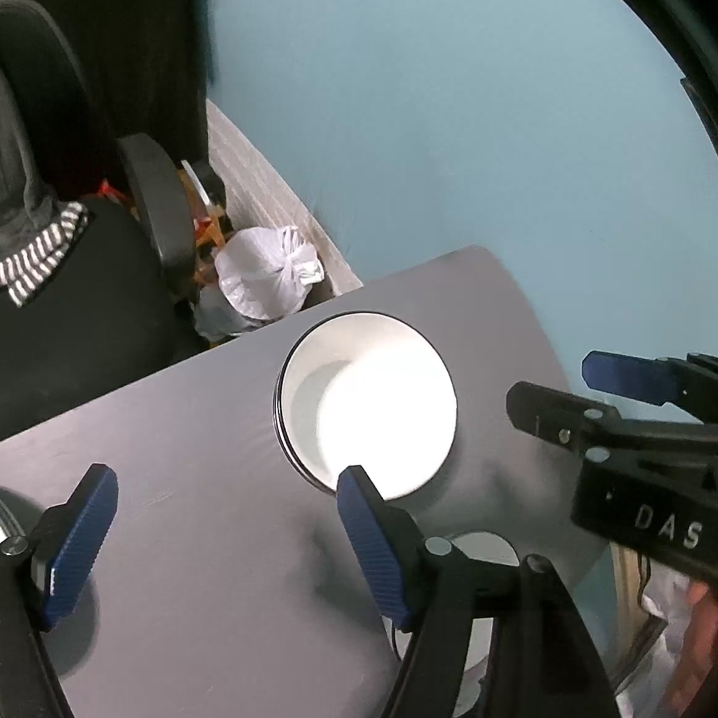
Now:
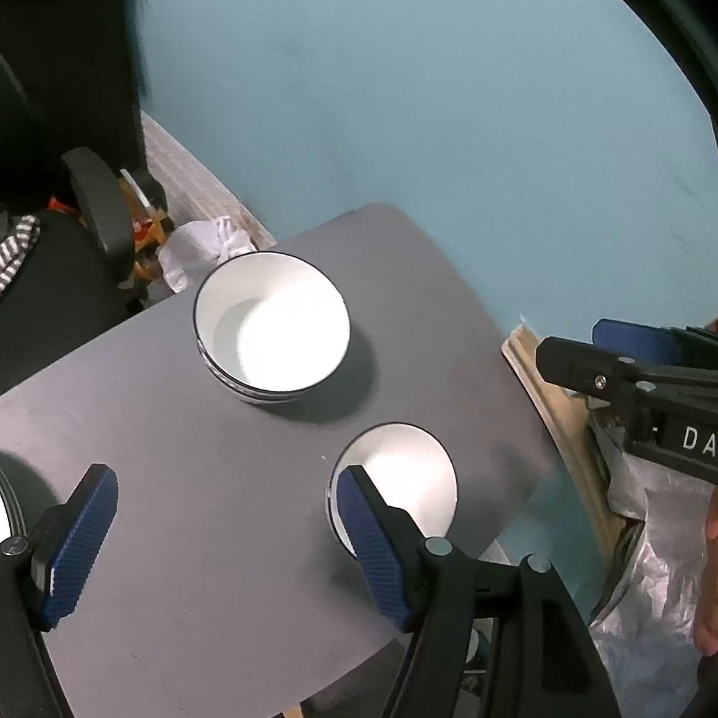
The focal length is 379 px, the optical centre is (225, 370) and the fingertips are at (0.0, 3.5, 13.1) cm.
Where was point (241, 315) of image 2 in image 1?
[326, 379]
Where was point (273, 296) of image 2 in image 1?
[363, 356]
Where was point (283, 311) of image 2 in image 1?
[374, 377]
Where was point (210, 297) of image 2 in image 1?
[298, 358]
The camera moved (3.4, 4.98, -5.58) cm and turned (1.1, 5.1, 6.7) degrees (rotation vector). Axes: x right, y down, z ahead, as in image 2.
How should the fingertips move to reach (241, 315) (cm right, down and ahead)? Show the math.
Match in image 1: (326, 379)
Lens distortion: small
Without the rotation = (326, 379) rotated by (-1.1, -5.1, -6.7) degrees = (291, 376)
Parallax in y = 376 − 315 = 61 px
Pixels from centre = 376 − 370 = 6 px
Depth = (focal length × move down − pixels from centre × move ahead) / parallax = (379 × 4.98 − 6 × (-5.58)) / 61 = (1887.42 − (-33.48)) / 61 = 1920.9 / 61 = 31.5 cm
Right of the camera = (x − centre x) × depth / focal length = (241 − 225) × 31.5 / 379 = 1.3 cm
Down from the camera = (y − centre y) × depth / focal length = (315 − 370) × 31.5 / 379 = -4.6 cm
From the fingertips = (right, down, depth) − fingertips = (1.3, -4.6, 31.5) − (0.0, 3.5, 13.1) = (1.3, -8.1, 18.4) cm
Is that point where the fingertips would close? no
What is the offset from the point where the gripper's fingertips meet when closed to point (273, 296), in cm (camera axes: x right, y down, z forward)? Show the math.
Match in image 1: (363, 356)
Lens distortion: small
Without the rotation = (363, 356) rotated by (-1.1, -5.1, -6.7) degrees = (324, 350)
Parallax in y = 350 − 296 = 54 px
Pixels from centre = 350 − 370 = -20 px
Depth = (focal length × move down − pixels from centre × move ahead) / parallax = (379 × 4.98 − (-20) × (-5.58)) / 54 = (1887.42 − 111.6) / 54 = 1775.82 / 54 = 32.9 cm
Right of the camera ≈ 4.2 cm
Down from the camera ≈ -6.6 cm
From the fingertips = (right, down, depth) − fingertips = (4.2, -6.6, 32.9) − (0.0, 3.5, 13.1) = (4.2, -10.1, 19.8) cm
Is that point where the fingertips would close? no
